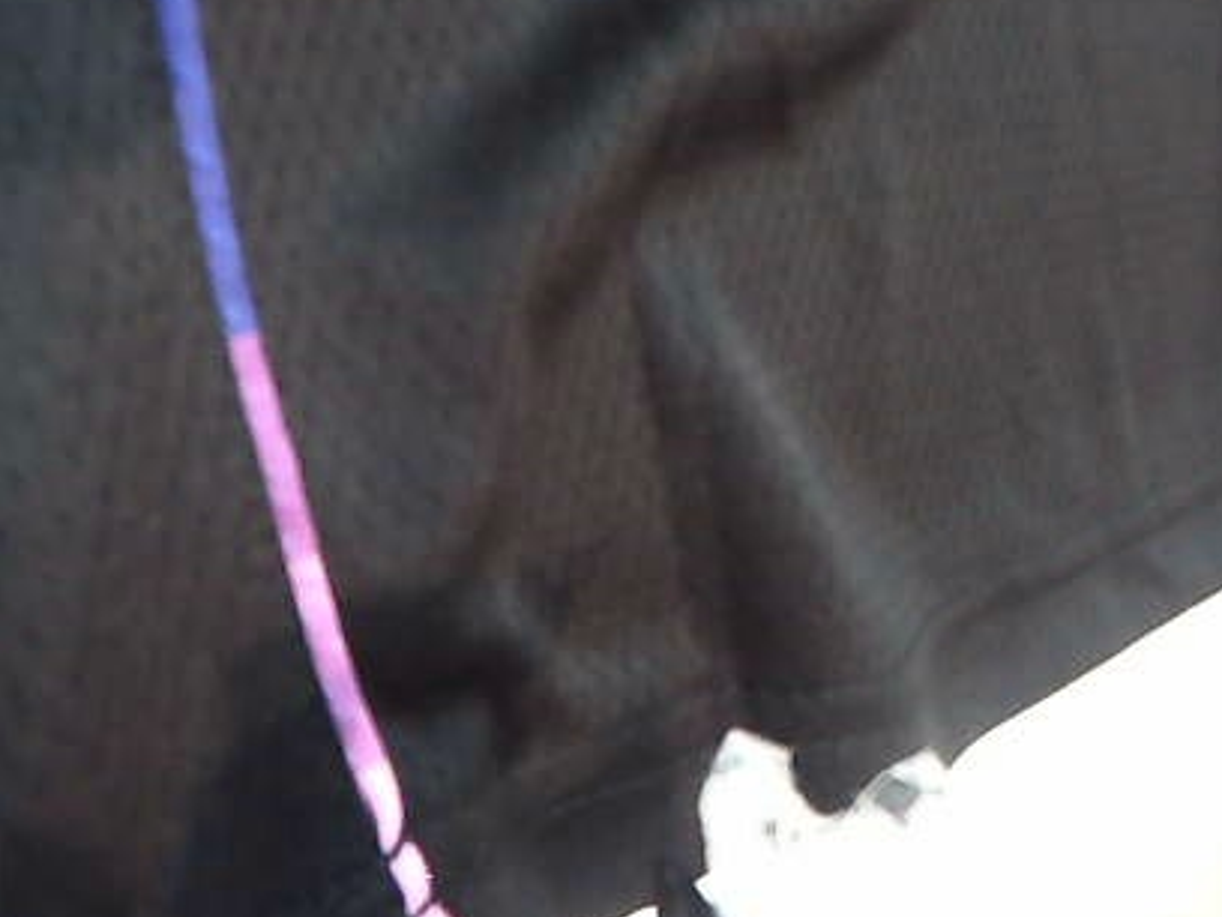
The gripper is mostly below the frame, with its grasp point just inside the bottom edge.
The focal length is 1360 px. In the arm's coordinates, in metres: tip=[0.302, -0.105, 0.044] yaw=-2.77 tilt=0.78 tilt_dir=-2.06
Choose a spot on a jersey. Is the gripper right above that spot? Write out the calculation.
Jersey: pixel (819, 94)
Spot straight below the gripper: (185, 820)
Offset right in the image ≈ 0.078 m
Offset up in the image ≈ 0.068 m
Image right, in the arm's axes = (cos(yaw), sin(yaw)) = (cos(-2.77), sin(-2.77)) = (-0.932, -0.363)
Image up, in the arm's axes = (-sin(yaw), cos(yaw)) = (0.363, -0.932)
Move = offset right · image right + offset up · image up = 0.078 · (-0.932, -0.363) + 0.068 · (0.363, -0.932) = (-0.048, -0.092) m
Target = tip + move = (0.302, -0.105) + (-0.048, -0.092) = (0.254, -0.197) m
Length of the move = √((-0.048)² + (-0.092)²) = 0.104 m
Lined up (within 0.02 m)? 0.104 ≥ 0.02, so no
